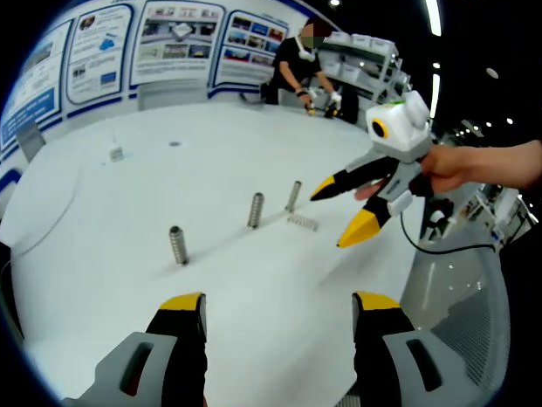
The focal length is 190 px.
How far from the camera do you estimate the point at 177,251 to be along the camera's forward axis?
0.18 metres

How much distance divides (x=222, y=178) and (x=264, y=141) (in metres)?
0.26

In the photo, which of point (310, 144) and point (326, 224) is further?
point (310, 144)

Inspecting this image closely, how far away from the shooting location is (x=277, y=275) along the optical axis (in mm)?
217

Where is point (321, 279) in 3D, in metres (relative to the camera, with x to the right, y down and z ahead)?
(0.066, 0.099, 0.223)

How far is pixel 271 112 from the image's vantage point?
100.4 centimetres

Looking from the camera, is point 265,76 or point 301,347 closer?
point 301,347

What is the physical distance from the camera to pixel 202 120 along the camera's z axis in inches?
25.40

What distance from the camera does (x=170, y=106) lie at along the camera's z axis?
812mm

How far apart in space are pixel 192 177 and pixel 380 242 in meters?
0.38

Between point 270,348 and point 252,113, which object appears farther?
point 252,113

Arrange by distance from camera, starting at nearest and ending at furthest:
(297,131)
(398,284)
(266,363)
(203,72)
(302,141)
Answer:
(266,363)
(398,284)
(302,141)
(297,131)
(203,72)

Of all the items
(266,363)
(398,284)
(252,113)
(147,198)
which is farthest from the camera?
(252,113)

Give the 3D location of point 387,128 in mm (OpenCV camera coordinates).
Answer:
(127, -84, 163)

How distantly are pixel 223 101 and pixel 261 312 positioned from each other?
246.3cm

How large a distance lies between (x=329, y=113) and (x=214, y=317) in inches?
61.35

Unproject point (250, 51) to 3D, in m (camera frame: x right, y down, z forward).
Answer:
(-0.282, -1.938, 1.755)

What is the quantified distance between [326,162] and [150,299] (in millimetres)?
543

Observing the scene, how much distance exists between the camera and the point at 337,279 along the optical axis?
0.738 ft

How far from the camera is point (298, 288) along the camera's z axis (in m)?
0.21

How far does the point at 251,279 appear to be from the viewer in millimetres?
206

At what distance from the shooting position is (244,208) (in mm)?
301

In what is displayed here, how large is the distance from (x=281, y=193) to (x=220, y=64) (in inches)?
86.37
